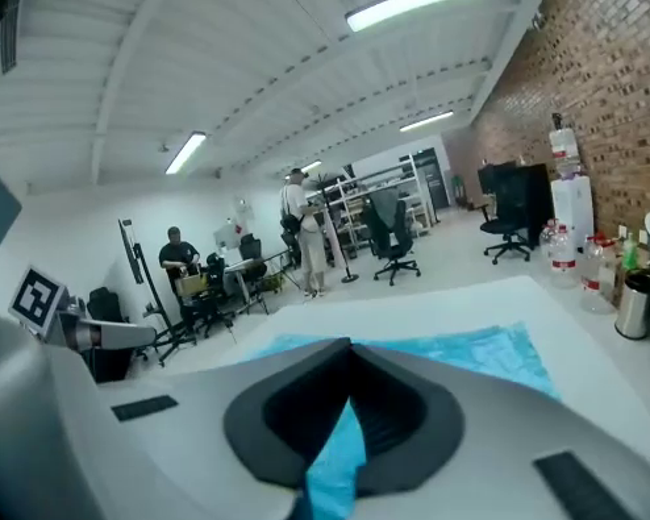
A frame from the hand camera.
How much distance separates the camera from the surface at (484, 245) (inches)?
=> The camera is 93.4 inches from the surface at (484, 245).
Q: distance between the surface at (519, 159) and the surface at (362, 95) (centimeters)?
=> Close to 256.8 centimeters.
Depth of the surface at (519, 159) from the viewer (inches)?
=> That's 61.6 inches.
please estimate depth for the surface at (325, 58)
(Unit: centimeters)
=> Its depth is about 154.4 centimeters.
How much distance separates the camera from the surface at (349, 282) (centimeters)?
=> I'd estimate 301.2 centimeters.
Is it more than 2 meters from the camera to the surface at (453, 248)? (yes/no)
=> Yes
